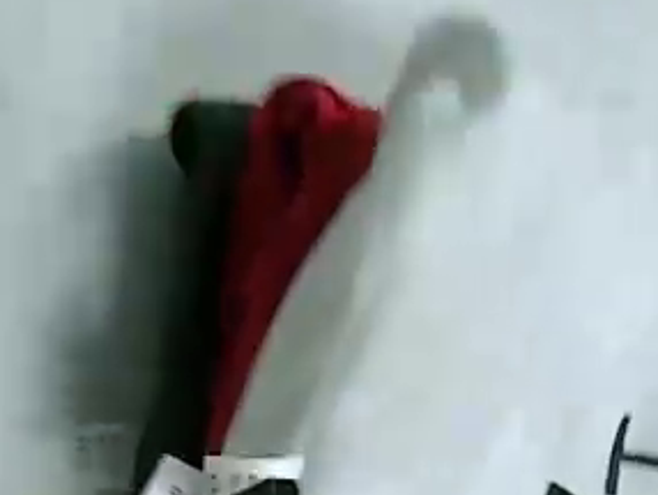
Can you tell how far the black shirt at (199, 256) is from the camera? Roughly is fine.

about 21 centimetres

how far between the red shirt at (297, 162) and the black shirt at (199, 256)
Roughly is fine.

about 3 centimetres

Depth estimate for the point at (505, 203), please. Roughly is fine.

about 19 centimetres

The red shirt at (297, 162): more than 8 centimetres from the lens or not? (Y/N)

Y

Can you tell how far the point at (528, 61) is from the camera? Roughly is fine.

about 27 centimetres

